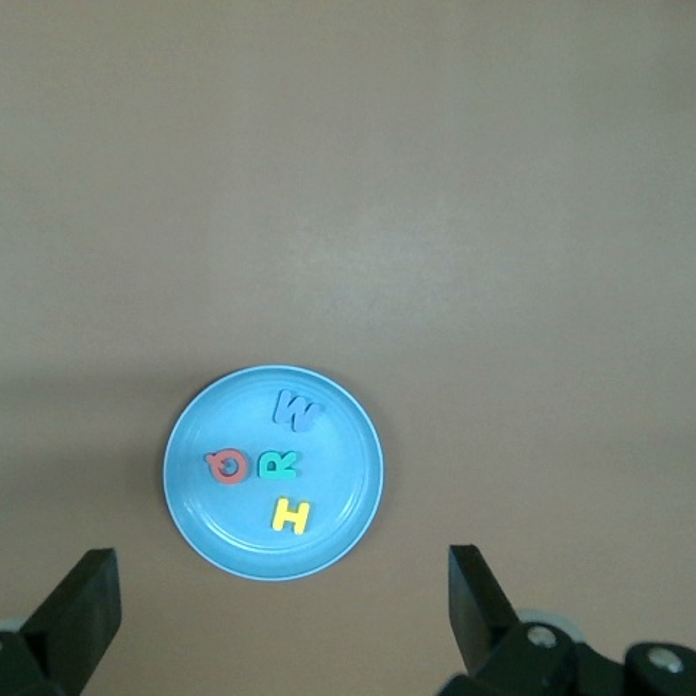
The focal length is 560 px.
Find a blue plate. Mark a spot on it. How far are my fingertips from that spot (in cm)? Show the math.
Where the fingertips would meet: at (285, 554), depth: about 16.4 cm
Blue plate: at (271, 457), depth: about 51.4 cm
Ahead = object depth - fingertip depth = 51.4 - 16.4 = 35.0 cm
Right of the fingertips: about -3.5 cm
Down from the fingertips: about 3.8 cm
Straight-line distance = sqrt(ahead^2 + right^2 + down^2) = sqrt(35.0^2 + (-3.5)^2 + 3.8^2) = 35.4 cm
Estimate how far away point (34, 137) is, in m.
0.494
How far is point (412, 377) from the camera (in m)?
0.531
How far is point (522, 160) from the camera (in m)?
0.526
